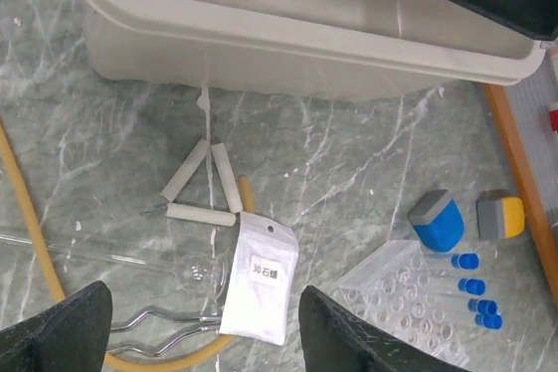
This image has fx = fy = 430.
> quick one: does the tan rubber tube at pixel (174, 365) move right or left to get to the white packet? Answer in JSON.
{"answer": "right"}
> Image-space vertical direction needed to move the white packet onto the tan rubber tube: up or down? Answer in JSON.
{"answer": "down"}
